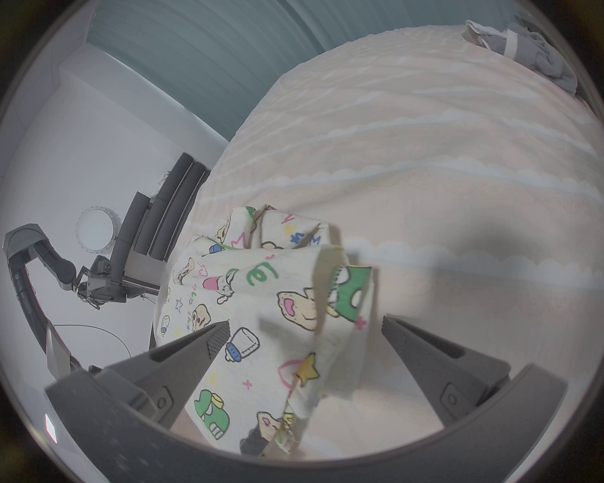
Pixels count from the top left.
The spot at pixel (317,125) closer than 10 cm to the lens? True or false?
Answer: false
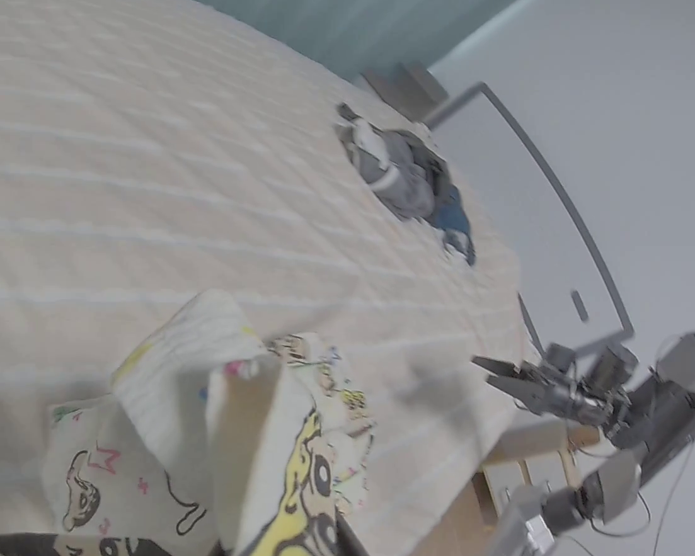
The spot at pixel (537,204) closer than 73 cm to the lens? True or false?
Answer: false
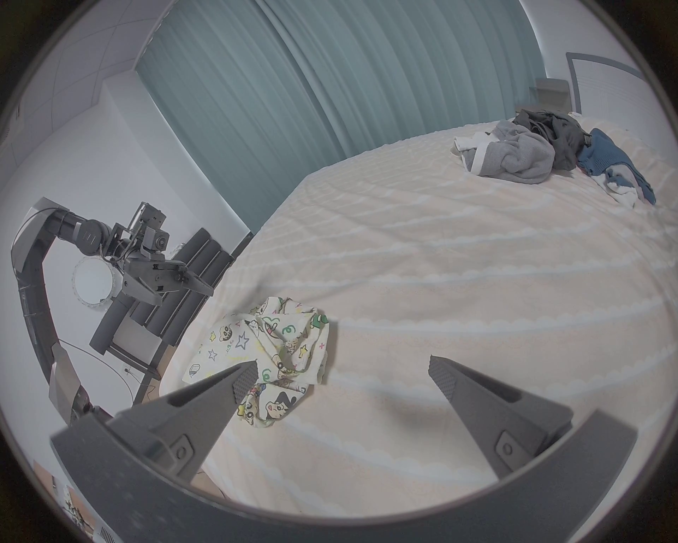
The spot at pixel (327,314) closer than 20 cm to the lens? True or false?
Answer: false
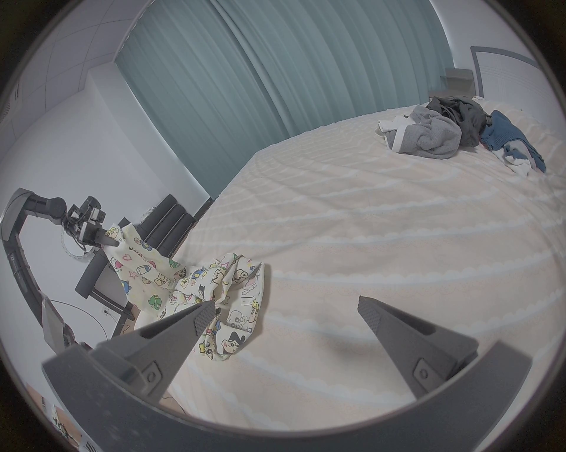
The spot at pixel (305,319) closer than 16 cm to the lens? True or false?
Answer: false
